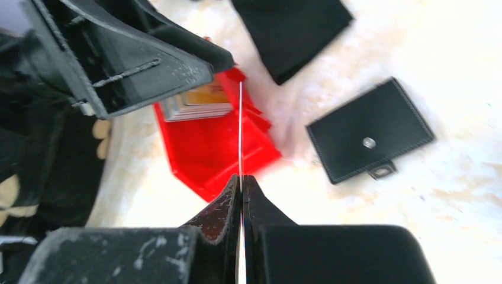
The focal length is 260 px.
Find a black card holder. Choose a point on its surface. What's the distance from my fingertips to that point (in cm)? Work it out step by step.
Where the fingertips would meet: pixel (244, 179), depth ≈ 14.9 cm
Black card holder: pixel (370, 131), depth ≈ 25.9 cm
Forward = object depth - fingertip depth = 25.9 - 14.9 = 11.0 cm
Right of the fingertips ≈ 12.5 cm
Down from the fingertips ≈ -3.3 cm
Distance = √(forward² + right² + down²) = √(11.0² + 12.5² + (-3.3)²) = 17.0 cm
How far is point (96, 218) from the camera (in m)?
0.520
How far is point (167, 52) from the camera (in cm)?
16.5
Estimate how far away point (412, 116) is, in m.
0.241
